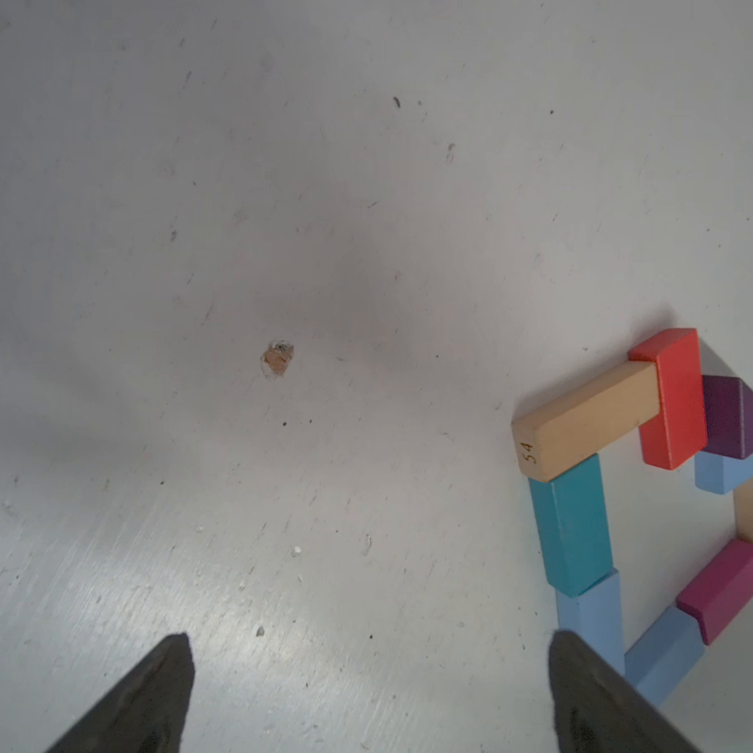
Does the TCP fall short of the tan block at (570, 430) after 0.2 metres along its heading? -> nope
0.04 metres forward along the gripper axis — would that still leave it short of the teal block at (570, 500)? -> yep
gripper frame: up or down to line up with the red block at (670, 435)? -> down
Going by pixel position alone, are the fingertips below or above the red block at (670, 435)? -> below
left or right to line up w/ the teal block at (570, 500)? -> right
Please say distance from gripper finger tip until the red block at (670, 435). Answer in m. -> 0.207
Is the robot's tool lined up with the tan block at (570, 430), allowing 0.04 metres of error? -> nope
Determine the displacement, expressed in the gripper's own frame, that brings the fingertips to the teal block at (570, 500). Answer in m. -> right 0.106; down 0.039; forward 0.089
